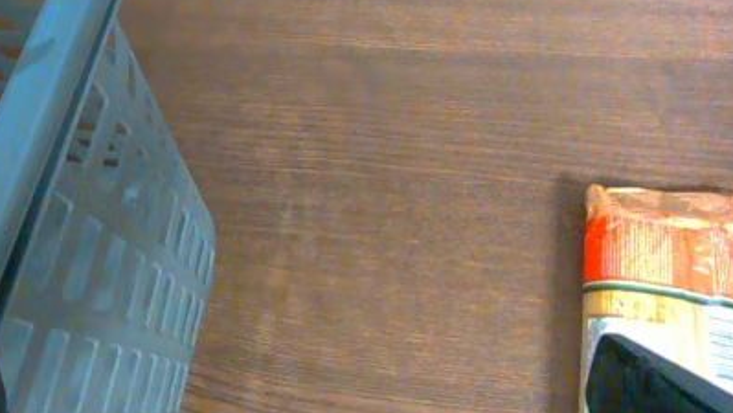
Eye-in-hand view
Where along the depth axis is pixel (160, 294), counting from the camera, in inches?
about 11.1 inches
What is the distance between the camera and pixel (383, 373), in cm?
about 37.7 centimeters
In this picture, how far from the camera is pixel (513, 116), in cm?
about 43.1 centimeters
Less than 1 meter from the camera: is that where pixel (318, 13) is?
yes
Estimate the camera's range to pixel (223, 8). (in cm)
about 48.2 centimeters
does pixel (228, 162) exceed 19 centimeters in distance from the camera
yes
